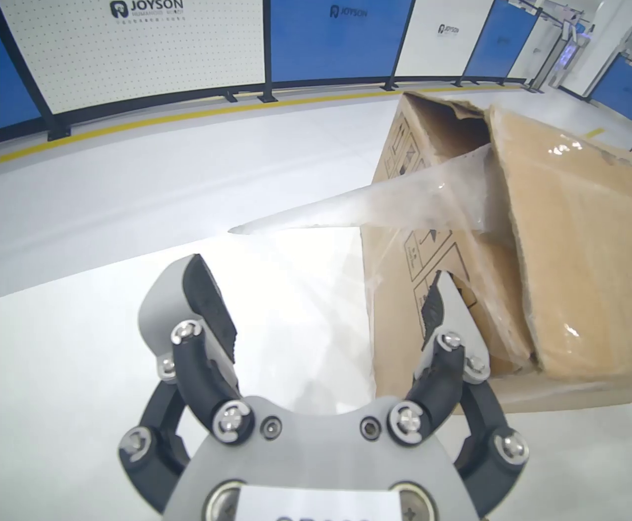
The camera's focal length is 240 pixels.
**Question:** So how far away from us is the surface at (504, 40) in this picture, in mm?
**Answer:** About 2929 millimetres

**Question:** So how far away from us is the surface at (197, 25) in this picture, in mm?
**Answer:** About 1433 millimetres

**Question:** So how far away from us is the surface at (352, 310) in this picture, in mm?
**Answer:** About 251 millimetres

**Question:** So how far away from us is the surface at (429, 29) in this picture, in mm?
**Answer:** About 2268 millimetres

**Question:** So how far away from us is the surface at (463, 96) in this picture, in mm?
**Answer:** About 2847 millimetres

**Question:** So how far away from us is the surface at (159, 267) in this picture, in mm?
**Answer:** About 252 millimetres

